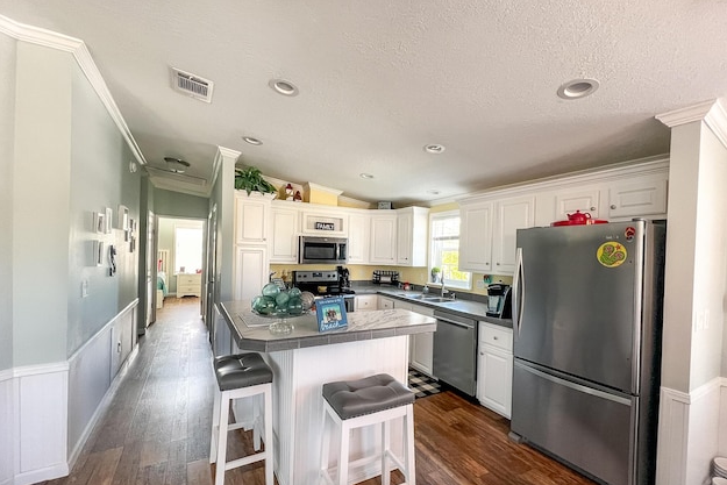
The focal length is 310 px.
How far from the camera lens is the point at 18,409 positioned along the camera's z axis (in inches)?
72.6

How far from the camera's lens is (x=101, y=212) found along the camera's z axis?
265cm

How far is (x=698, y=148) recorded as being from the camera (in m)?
1.79

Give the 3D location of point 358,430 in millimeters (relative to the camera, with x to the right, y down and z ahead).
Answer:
(-31, 1206, 1982)

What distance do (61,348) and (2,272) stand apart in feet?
1.78

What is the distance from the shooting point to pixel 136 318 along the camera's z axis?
14.6ft

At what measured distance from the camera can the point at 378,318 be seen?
2.05 m

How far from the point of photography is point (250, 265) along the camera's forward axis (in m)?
3.86

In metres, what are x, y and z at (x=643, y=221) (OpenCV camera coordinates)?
(1.71, -0.13, 1.89)

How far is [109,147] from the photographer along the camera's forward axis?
2.85 m

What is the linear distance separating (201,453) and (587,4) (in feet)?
11.1

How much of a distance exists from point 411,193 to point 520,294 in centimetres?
232

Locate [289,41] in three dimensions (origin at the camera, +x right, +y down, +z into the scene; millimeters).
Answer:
(-399, -1076, 1668)

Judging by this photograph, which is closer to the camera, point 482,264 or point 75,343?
point 75,343

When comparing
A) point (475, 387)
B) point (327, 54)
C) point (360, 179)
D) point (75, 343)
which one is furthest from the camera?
point (360, 179)

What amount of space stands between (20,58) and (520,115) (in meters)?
3.09

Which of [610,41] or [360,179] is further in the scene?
[360,179]

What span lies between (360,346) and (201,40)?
6.64ft

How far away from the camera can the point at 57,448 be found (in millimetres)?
1958

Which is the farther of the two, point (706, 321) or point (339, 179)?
point (339, 179)

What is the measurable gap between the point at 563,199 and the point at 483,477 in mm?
2305

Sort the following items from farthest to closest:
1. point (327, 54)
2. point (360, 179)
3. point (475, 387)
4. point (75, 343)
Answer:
point (360, 179), point (475, 387), point (75, 343), point (327, 54)

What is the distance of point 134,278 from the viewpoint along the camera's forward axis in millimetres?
4245
